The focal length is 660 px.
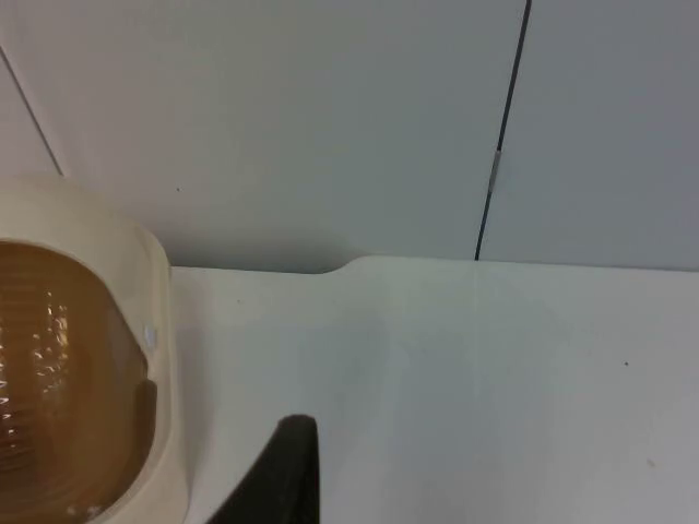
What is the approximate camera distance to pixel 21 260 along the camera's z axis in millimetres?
366

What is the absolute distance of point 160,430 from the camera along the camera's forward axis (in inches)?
16.66

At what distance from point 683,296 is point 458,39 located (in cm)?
35.6

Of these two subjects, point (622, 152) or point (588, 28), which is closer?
point (588, 28)

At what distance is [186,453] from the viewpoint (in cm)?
55.9

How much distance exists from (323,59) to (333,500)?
34.5 cm

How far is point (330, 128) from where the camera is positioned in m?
0.564

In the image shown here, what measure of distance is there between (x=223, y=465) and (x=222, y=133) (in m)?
0.283

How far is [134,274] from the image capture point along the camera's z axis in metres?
0.461

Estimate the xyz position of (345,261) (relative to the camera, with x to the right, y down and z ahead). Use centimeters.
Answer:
(-0.3, -2.1, 71.1)

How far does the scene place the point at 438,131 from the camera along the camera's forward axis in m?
0.556

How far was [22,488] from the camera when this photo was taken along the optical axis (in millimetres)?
382

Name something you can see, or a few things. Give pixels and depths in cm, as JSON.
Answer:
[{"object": "box", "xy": [164, 328], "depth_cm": 47.4}, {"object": "lid", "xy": [49, 371], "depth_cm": 38.6}]

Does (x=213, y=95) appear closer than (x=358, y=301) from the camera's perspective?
Yes

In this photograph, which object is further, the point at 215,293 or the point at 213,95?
the point at 215,293

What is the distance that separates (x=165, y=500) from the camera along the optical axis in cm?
46.3

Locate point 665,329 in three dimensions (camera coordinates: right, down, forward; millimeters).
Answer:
(298, 45, 632)

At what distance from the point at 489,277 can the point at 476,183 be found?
0.118m
